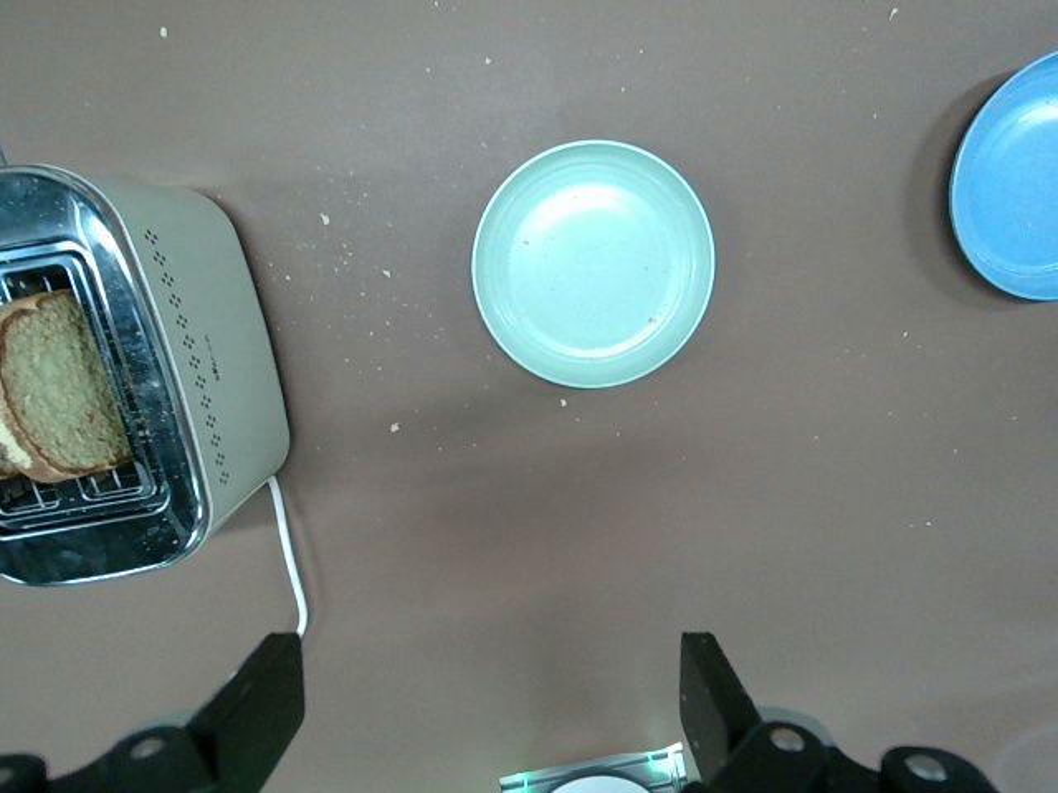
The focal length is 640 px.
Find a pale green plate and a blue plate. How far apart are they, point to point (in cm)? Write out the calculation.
Pale green plate: at (594, 265), depth ≈ 54.3 cm
Blue plate: at (1012, 184), depth ≈ 53.3 cm
Difference in the image plane ≈ 35.7 cm
Depth difference = 54.3 − 53.3 = 1.0 cm
Straight-line distance = √(difference in the image plane² + depth difference²) = √(35.7² + 1.0²) = 35.7 cm
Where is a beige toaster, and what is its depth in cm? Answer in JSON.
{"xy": [205, 331], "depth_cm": 43.0}
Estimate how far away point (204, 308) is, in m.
0.43
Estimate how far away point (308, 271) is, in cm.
53.9
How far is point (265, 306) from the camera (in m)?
0.54
